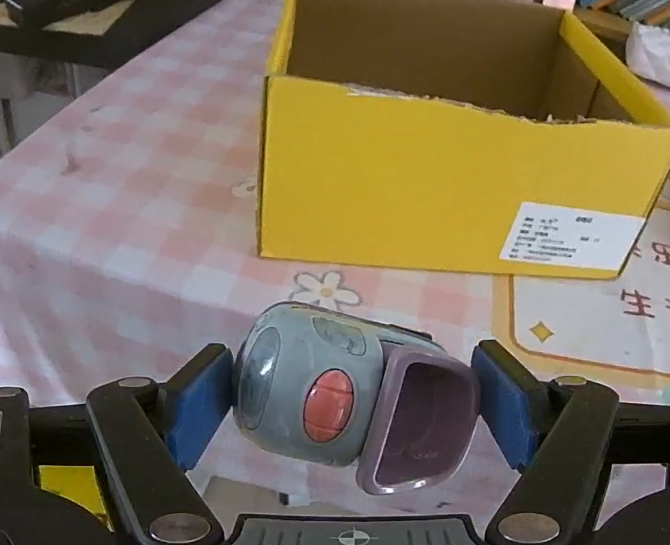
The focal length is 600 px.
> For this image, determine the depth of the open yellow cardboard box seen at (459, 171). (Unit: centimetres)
31.5 centimetres
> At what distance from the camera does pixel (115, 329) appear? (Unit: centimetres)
36.6 centimetres
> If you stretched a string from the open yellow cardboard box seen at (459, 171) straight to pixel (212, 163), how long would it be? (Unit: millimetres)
193 millimetres
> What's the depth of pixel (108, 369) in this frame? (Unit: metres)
0.401 metres
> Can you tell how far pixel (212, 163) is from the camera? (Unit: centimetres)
42.5 centimetres
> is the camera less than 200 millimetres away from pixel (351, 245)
no
